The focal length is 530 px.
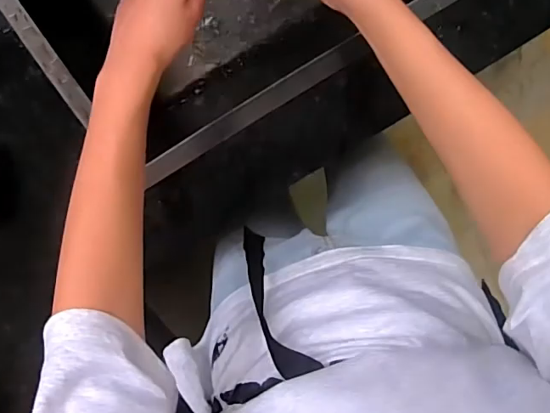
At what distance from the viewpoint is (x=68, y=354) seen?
314 millimetres

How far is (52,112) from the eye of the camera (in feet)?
1.730

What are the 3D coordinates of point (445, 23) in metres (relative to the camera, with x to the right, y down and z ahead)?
(0.186, -0.194, 0.521)

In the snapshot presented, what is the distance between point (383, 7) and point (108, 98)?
8.68 inches

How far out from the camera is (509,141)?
332 millimetres

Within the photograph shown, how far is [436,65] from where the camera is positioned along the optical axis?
35.3cm

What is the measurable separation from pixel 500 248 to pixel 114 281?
0.279 metres

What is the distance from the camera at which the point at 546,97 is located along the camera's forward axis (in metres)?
1.408

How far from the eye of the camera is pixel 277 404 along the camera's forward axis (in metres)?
0.376

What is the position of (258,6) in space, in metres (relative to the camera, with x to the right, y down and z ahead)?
(-0.020, -0.257, 0.642)

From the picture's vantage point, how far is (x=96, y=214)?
14.28 inches

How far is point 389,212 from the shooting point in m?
0.665

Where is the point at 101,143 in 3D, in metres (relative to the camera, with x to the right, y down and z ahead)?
(-0.129, -0.046, 0.375)

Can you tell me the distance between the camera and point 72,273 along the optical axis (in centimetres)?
35.3
